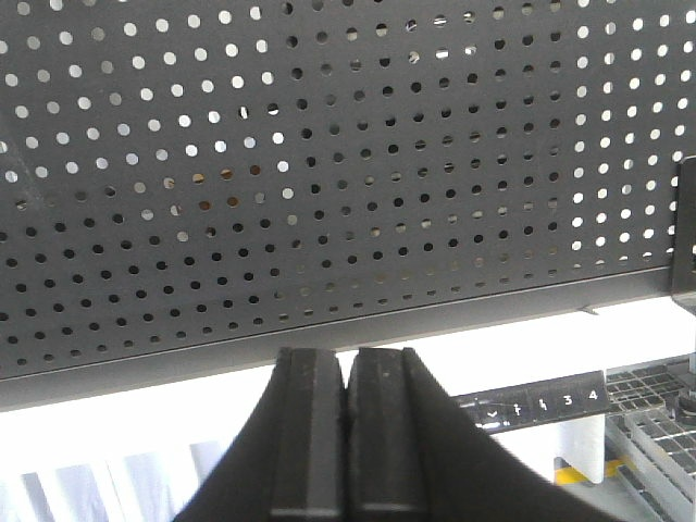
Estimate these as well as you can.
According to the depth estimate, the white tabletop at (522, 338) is 0.352 m from the camera.
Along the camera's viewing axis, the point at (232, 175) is 0.303 m out.
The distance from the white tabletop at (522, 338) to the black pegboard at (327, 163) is 0.170 m.
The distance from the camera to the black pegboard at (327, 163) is 0.307 m.
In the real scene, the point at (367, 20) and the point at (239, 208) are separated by 0.124 m, point to point.
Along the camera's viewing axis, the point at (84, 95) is 0.280 m out.
